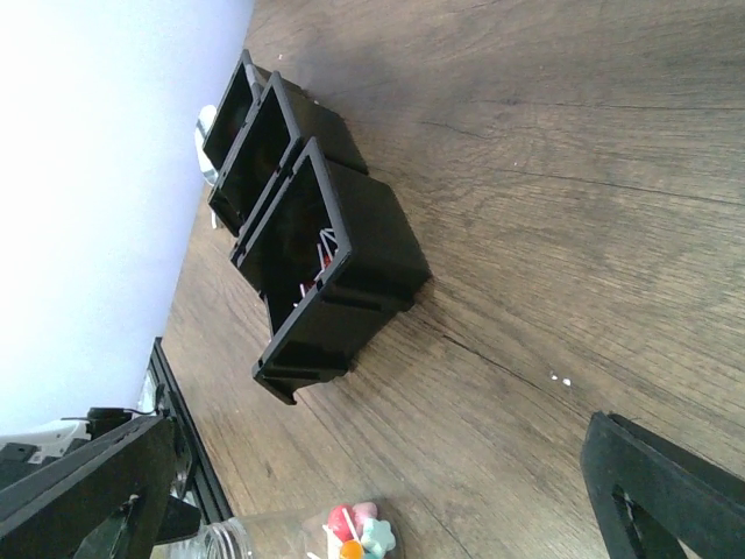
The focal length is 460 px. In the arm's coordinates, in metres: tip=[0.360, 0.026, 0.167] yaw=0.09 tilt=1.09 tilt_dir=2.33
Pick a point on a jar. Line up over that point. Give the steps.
Jar: at (357, 530)
Where the gripper would land: (661, 440)
Gap right in the picture ≈ -0.180 m
Gap up in the picture ≈ -0.057 m
Picture right, in the arm's axes = (cos(yaw), sin(yaw)) = (cos(0.09), sin(0.09)) = (0.996, 0.090)
Picture up, in the arm's axes = (-sin(yaw), cos(yaw)) = (-0.090, 0.996)
Move = gap right · picture right + gap up · picture up = -0.180 · (0.996, 0.090) + (-0.057) · (-0.090, 0.996) = (-0.174, -0.073) m
Goal = tip + move = (0.360, 0.026) + (-0.174, -0.073) = (0.186, -0.047) m
Length of the move = √((-0.174)² + (-0.073)²) = 0.189 m
Lined up before moving (within 0.02 m)? 0.189 ≥ 0.02, so no
